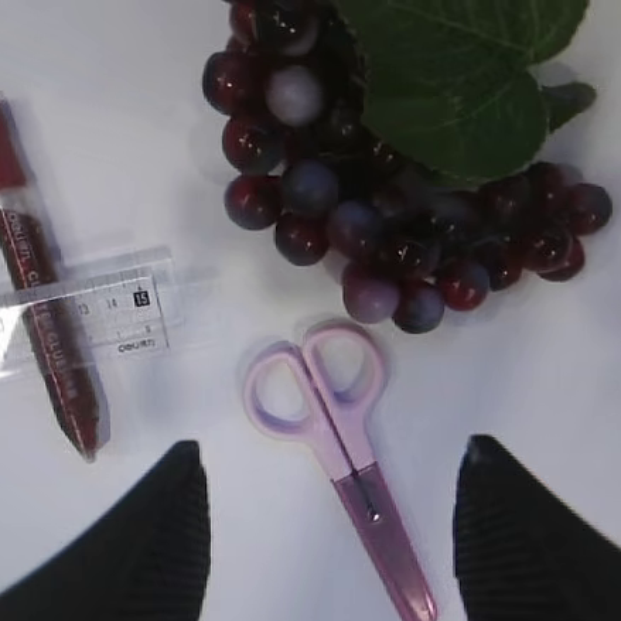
- If the pink scissors near <340, 446> and the red glue pen near <33, 270> swapped places, would the pink scissors near <340, 446> end up farther right in the picture?
= no
- To place a cup beside the red glue pen near <33, 270> on the side away from the pink scissors near <340, 446>, should it go right or left of the red glue pen near <33, 270> in the image?
= left
- If fog creeps into the image from the top edge, which of the red glue pen near <33, 270> or the pink scissors near <340, 446> is swallowed first?
= the red glue pen
- Suppose the ruler near <23, 333> gets nudged to the left in the picture; would it end up more centred?
= no
